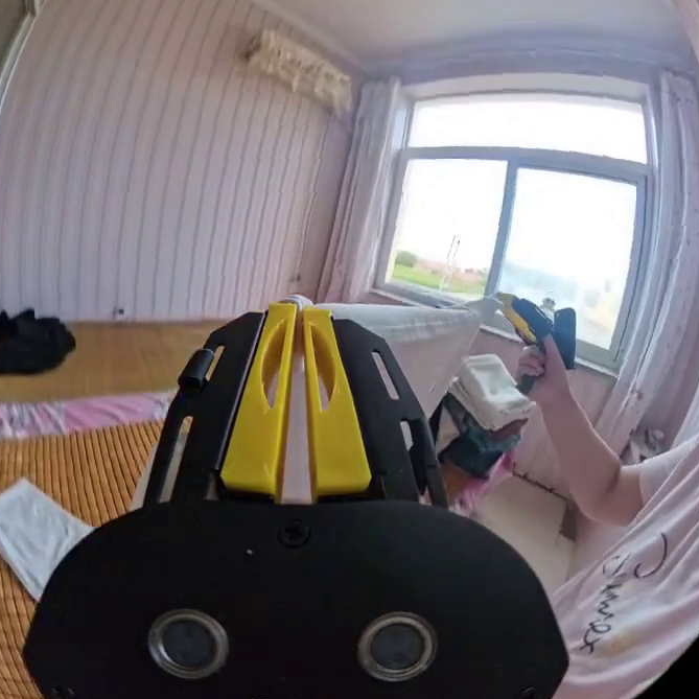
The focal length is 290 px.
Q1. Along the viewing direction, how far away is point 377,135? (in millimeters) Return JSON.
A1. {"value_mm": 2452}

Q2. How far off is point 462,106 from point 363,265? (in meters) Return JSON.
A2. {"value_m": 2.013}

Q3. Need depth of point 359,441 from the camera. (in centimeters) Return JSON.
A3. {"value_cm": 7.5}

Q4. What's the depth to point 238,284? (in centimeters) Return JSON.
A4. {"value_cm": 256.9}

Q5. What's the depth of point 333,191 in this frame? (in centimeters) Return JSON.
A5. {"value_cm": 283.8}

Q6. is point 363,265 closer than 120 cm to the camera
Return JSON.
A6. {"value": false}

